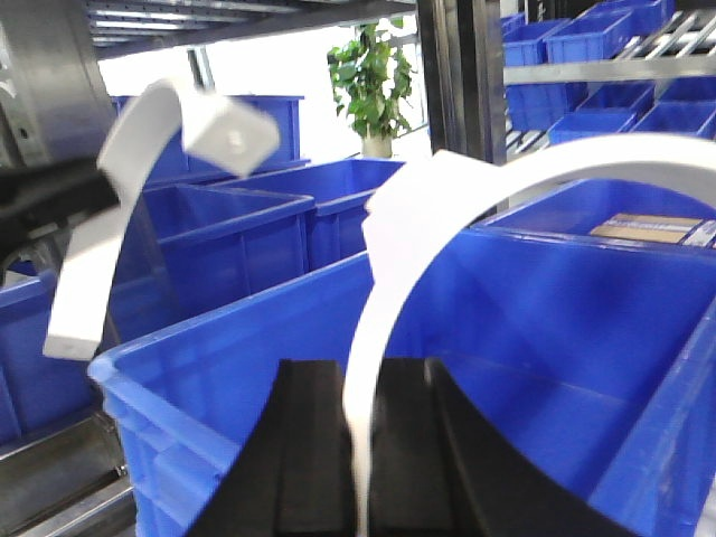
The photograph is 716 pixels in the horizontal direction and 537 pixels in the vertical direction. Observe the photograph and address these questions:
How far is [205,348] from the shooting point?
43.6 cm

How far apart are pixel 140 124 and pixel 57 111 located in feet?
0.667

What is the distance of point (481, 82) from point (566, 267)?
39.7cm

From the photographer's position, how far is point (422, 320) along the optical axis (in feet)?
2.154

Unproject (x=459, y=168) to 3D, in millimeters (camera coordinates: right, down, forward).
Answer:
(21, -15, 113)

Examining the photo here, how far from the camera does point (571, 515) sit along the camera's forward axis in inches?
2.64

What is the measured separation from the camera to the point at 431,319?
66.5 cm

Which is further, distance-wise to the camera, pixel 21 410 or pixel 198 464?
pixel 21 410

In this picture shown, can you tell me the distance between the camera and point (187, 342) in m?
0.423

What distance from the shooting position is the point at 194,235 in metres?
0.658

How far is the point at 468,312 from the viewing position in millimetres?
648

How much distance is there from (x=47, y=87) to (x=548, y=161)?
1.399 ft

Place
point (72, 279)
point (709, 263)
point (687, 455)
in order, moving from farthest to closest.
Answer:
point (709, 263)
point (687, 455)
point (72, 279)

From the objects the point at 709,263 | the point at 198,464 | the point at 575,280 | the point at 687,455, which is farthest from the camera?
the point at 575,280

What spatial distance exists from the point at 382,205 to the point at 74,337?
23.9 cm

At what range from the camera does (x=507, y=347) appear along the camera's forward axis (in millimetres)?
626

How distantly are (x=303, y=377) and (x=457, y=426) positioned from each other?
0.101 feet

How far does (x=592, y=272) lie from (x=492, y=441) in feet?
1.633

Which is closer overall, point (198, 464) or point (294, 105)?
point (198, 464)

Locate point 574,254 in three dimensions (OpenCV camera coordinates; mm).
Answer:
(215, 11, 543)

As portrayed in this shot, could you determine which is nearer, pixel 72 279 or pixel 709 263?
pixel 72 279

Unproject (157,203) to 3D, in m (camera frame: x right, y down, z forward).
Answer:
(-0.352, -0.071, 0.999)

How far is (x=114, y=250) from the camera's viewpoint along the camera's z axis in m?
0.336
